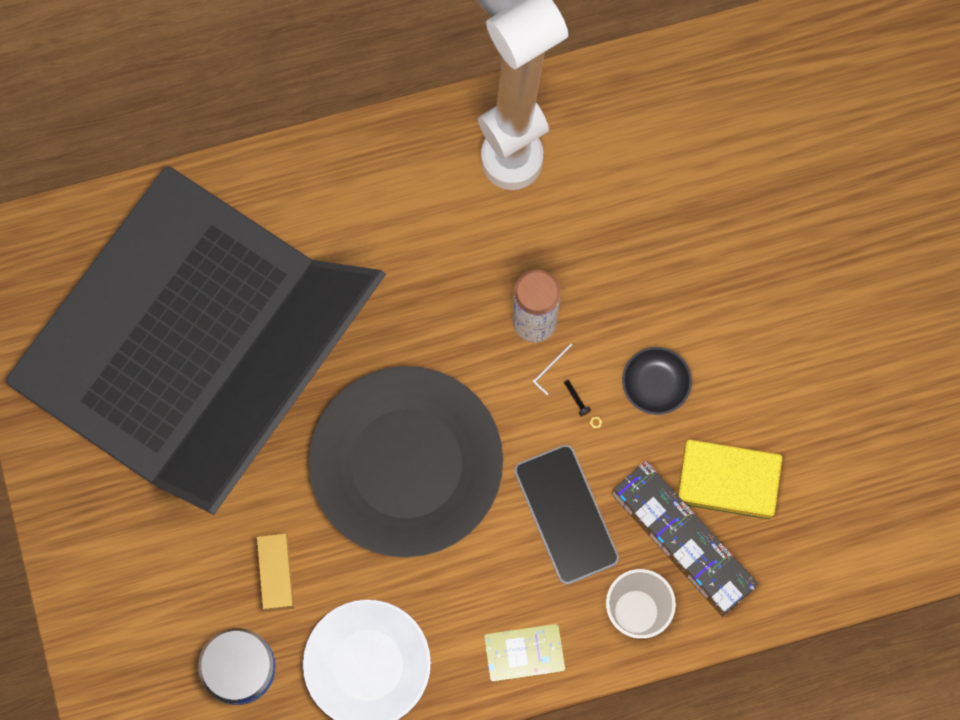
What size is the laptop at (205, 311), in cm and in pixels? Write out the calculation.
Real size ≈ 32.8 cm
Opposite edges: (105, 452), (265, 229)
Apparent size = √((265 - 105)² + (452 - 229)²) = 274 px
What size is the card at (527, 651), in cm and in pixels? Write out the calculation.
Real size ≈ 8.5 cm
Opposite edges: (488, 657), (561, 647)
Apparent size = √((561 - 488)² + (657 - 647)²) = 74 px
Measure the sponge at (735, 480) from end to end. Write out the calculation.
Real size ≈ 11.2 cm
Opposite edges: (681, 471), (777, 487)
Apparent size = √((777 - 681)² + (487 - 471)²) = 97 px
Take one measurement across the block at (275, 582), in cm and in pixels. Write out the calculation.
Real size ≈ 8.6 cm
Opposite edges: (272, 535), (278, 609)
Apparent size = √((278 - 272)² + (609 - 535)²) = 74 px
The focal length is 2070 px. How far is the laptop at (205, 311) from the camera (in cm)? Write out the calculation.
Depth = focal length · real size / apparent size = 2070 · 32.8 / 274 = 247.8 cm
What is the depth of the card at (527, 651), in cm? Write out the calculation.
Depth = focal length · real size / apparent size = 2070 · 8.5 / 74 = 237.8 cm
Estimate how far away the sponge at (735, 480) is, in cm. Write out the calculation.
Depth = focal length · real size / apparent size = 2070 · 11.2 / 97 = 239.0 cm
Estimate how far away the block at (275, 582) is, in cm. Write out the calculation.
Depth = focal length · real size / apparent size = 2070 · 8.6 / 74 = 240.6 cm
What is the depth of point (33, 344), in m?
2.459
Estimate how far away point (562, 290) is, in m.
2.485
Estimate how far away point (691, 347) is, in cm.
246.8
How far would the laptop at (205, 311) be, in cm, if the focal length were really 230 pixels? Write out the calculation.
Depth = focal length · real size / apparent size = 230 · 32.8 / 274 = 27.5 cm
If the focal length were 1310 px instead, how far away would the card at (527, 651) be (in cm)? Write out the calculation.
Depth = focal length · real size / apparent size = 1310 · 8.5 / 74 = 150.5 cm
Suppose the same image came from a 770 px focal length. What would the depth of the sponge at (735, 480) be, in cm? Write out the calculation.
Depth = focal length · real size / apparent size = 770 · 11.2 / 97 = 88.9 cm
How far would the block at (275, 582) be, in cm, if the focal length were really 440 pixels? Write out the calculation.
Depth = focal length · real size / apparent size = 440 · 8.6 / 74 = 51.1 cm
